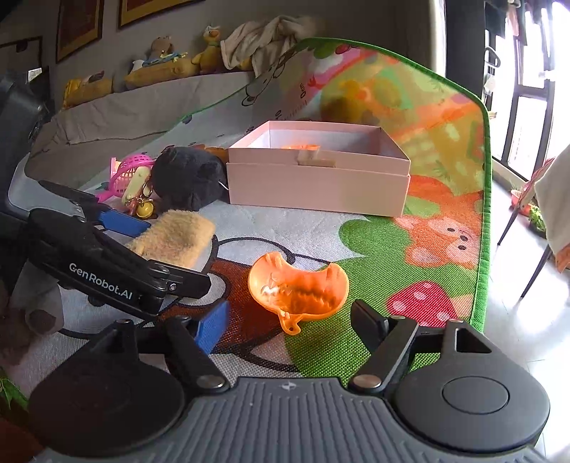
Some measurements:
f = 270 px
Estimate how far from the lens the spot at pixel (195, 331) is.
roughly 9.3 centimetres

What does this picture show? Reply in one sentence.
A black robotic gripper is positioned around a small orange plastic object on a colourful patterned mat, with a pink box, some toys and another black robot arm nearby.

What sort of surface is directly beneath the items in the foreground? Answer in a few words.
A colourful patterned mat

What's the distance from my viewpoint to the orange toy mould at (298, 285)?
roughly 14.6 centimetres

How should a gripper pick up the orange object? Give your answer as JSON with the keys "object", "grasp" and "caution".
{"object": "orange plastic object", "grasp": "close the two fingers evenly on its opposite sides", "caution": "use gentle force so it does not slip or tip"}

